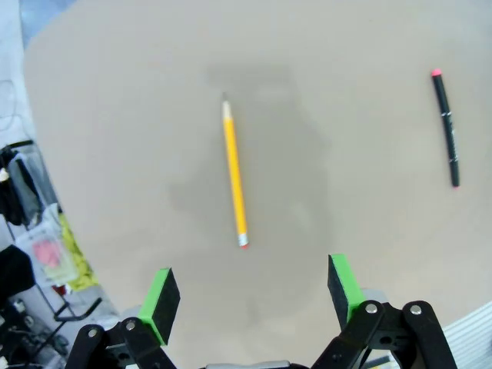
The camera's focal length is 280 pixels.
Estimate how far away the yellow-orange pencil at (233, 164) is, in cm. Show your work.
Actual size ≈ 16.2 cm
Edges: (224, 93), (244, 248)
Size in the image = √((244 − 224)² + (248 − 93)²) = 156 px
Distance from the camera = focal length × actual size ÷ size in the image = 280 × 16.2 ÷ 156 = 29.1 cm
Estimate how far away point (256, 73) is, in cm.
25.3
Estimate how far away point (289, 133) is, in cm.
26.7
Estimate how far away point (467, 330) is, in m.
0.41
